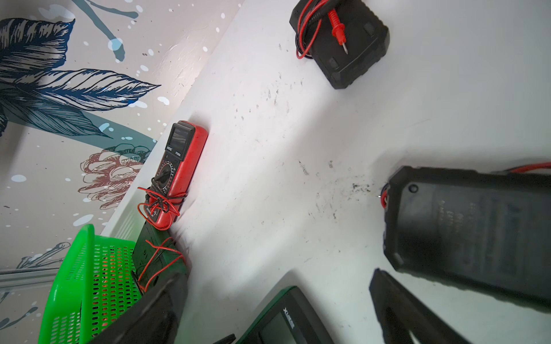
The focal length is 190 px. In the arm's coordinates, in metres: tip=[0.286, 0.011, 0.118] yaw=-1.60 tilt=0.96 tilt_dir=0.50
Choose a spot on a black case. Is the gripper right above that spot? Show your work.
Black case: pixel (465, 238)
Where the gripper would land: (347, 261)
Offset right in the image ≈ 0.080 m
Offset up in the image ≈ 0.019 m
Image right, in the arm's axes = (cos(yaw), sin(yaw)) = (cos(-1.60), sin(-1.60)) = (-0.029, -1.000)
Image up, in the arm's axes = (-sin(yaw), cos(yaw)) = (1.000, -0.029)
Move = offset right * image right + offset up * image up = 0.080 * (-0.029, -1.000) + 0.019 * (1.000, -0.029) = (0.017, -0.081) m
Target = tip + move = (0.286, 0.011) + (0.017, -0.081) = (0.303, -0.070) m
Distance to move = sqrt(0.017^2 + (-0.081)^2) = 0.083 m
Lined up (within 0.02 m)? 0.083 >= 0.02, so no
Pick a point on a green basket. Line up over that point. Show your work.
Green basket: pixel (86, 268)
Where the gripper would land: (347, 261)
Offset right in the image ≈ -0.392 m
Offset up in the image ≈ -0.028 m
Image right, in the arm's axes = (cos(yaw), sin(yaw)) = (cos(-1.60), sin(-1.60)) = (-0.029, -1.000)
Image up, in the arm's axes = (-sin(yaw), cos(yaw)) = (1.000, -0.029)
Move = offset right * image right + offset up * image up = -0.392 * (-0.029, -1.000) + (-0.028) * (1.000, -0.029) = (-0.017, 0.393) m
Target = tip + move = (0.286, 0.011) + (-0.017, 0.393) = (0.269, 0.404) m
Distance to move = sqrt((-0.017)^2 + 0.393^2) = 0.393 m
Already lined up (within 0.02 m)? 0.393 >= 0.02, so no
